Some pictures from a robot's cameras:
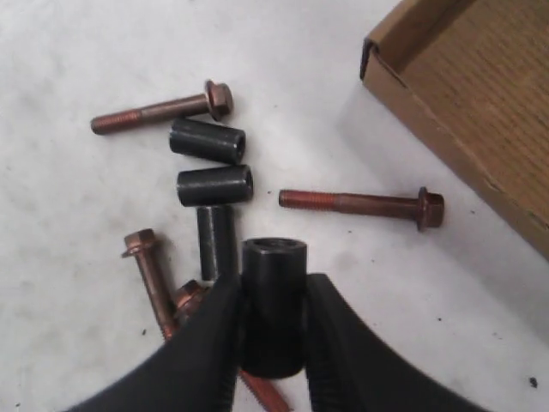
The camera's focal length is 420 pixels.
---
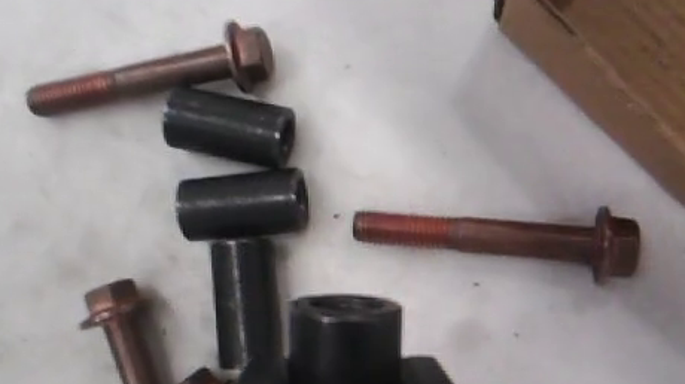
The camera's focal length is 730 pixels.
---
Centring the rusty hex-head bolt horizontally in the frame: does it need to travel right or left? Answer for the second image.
right

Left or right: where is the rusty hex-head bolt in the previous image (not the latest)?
left

